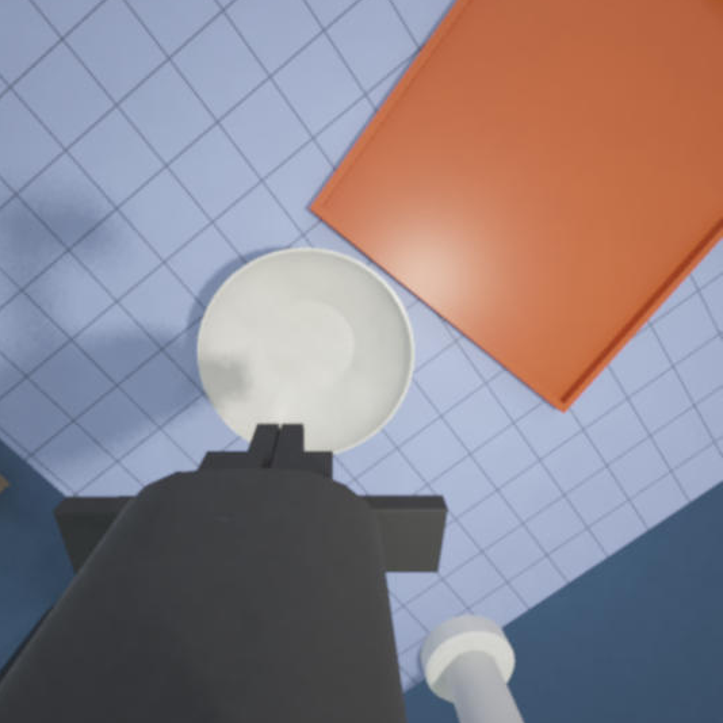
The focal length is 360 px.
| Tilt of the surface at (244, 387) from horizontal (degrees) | 44° |
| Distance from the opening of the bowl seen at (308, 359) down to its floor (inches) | 1.6 inches |
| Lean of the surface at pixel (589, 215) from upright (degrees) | 90° |
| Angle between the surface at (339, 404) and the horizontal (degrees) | 40° |
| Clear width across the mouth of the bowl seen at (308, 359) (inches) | 5.7 inches |
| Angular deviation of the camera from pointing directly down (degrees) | 16° |
